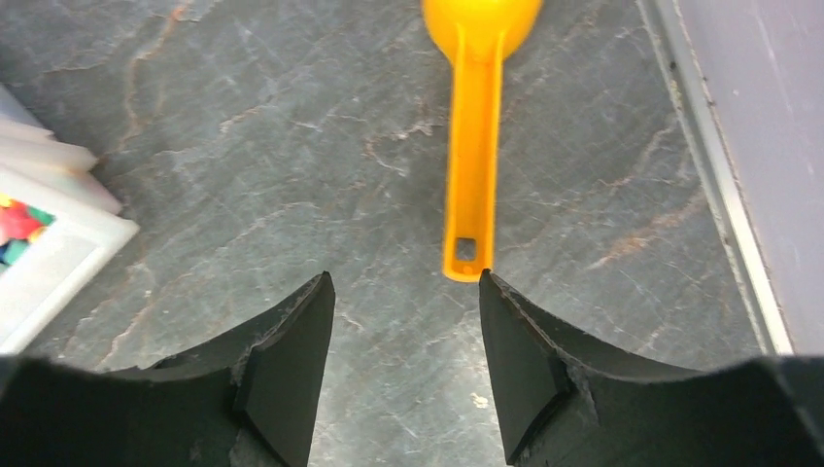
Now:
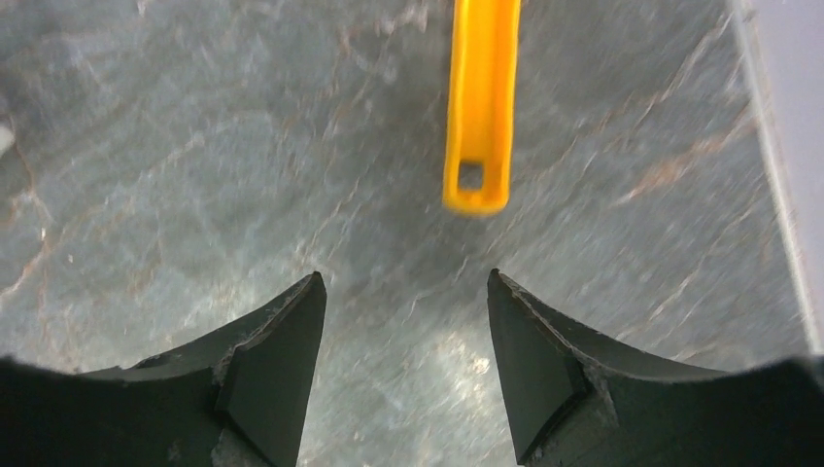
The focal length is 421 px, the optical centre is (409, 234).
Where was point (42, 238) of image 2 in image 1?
[147, 296]
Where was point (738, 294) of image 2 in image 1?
[704, 344]
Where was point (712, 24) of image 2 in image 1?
[662, 122]
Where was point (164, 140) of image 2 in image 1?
[236, 223]
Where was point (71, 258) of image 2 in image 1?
[166, 311]
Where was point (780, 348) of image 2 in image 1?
hidden
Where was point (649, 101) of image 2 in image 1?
[613, 185]
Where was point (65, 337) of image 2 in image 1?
hidden
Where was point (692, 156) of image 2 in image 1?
[653, 228]
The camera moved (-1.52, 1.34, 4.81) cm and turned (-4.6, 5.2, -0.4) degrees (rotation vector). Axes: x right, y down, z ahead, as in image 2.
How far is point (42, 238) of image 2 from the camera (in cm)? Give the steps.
In image 1: (147, 296)
Lens distortion: small
Without the rotation = (147, 296) rotated by (4.6, -5.2, 0.4) degrees = (93, 263)
Shift in x = 93 − 42 = 51 px
Pixels from centre = 93 − 409 = -316 px
Depth = (focal length × move right − pixels from centre × move ahead) / shift = (421 × (-1.52) − (-316) × 4.81) / 51 = (-639.92 − (-1519.96)) / 51 = 880.04 / 51 = 17.3 cm
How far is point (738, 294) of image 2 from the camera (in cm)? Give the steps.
In image 1: (704, 344)
Lens distortion: small
Without the rotation = (704, 344) rotated by (4.6, -5.2, 0.4) degrees = (645, 305)
Shift in x = 645 − 738 = -93 px
Pixels from centre = 645 − 409 = 236 px
Depth = (focal length × move right − pixels from centre × move ahead) / shift = (421 × (-1.52) − 236 × 4.81) / (-93) = (-639.92 − 1135.16) / (-93) = -1775.08 / (-93) = 19.1 cm
